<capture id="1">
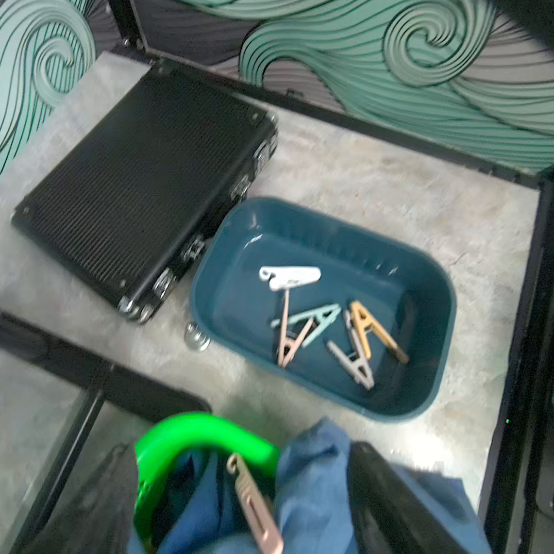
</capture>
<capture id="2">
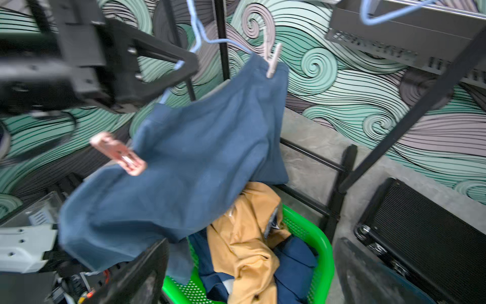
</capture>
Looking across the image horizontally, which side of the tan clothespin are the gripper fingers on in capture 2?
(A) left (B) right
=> (B)
